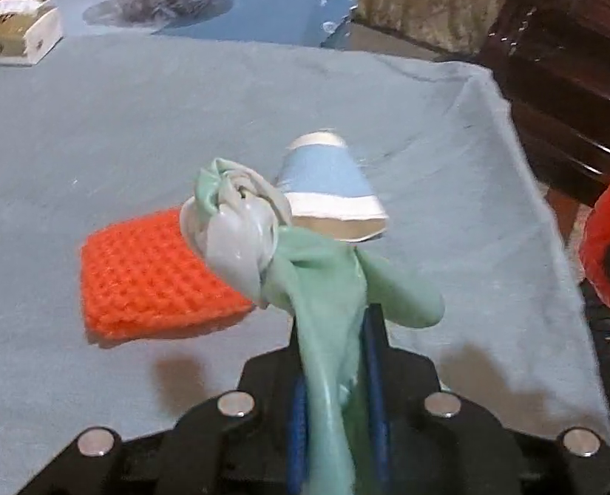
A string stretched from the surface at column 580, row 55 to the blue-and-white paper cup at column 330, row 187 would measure 1.512 m.
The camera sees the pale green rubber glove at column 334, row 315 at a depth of 0.111 m.
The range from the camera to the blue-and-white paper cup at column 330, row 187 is 0.312 m.
